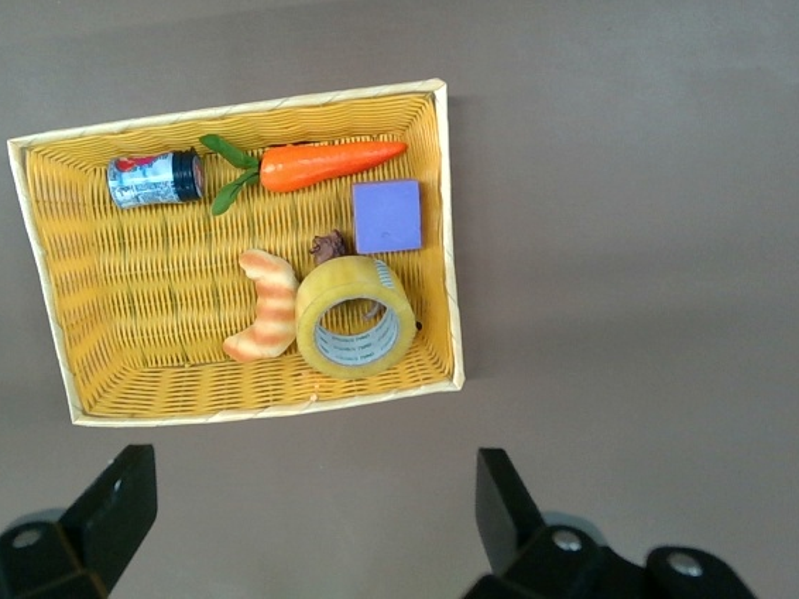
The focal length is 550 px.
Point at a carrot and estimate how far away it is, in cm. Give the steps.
Location: (292, 167)
Opposite edges: (244, 169), (406, 143)
Apparent span = sqrt((406 - 244)^2 + (169 - 143)^2) = 164 px
Real span: about 15.8 cm
Distance from the camera = focal length * real span / apparent span = 550 * 15.8 / 164 = 53.0 cm
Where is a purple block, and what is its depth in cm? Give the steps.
Location: (387, 206)
Opposite edges: (385, 182), (388, 251)
Apparent span = sqrt((388 - 385)^2 + (251 - 182)^2) = 69 px
Real span: about 6.3 cm
Distance from the camera = focal length * real span / apparent span = 550 * 6.3 / 69 = 50.2 cm
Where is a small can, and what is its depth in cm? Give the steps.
Location: (164, 178)
Opposite edges: (109, 184), (200, 174)
Apparent span = sqrt((200 - 109)^2 + (184 - 174)^2) = 92 px
Real span: about 8.3 cm
Distance from the camera = focal length * real span / apparent span = 550 * 8.3 / 92 = 49.6 cm
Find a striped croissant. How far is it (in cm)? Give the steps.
Location: (267, 336)
Opposite edges: (255, 359), (274, 256)
Apparent span = sqrt((274 - 255)^2 + (359 - 256)^2) = 105 px
Real span: about 10.6 cm
Distance from the camera = focal length * real span / apparent span = 550 * 10.6 / 105 = 55.5 cm
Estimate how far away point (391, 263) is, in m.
0.565
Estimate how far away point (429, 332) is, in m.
0.559
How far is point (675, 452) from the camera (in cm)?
60.5
